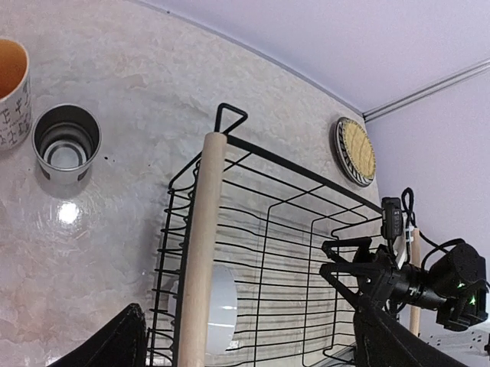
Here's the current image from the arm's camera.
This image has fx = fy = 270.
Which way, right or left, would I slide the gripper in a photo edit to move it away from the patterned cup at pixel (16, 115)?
right
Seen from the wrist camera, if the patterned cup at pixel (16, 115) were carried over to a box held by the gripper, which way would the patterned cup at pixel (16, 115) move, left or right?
right
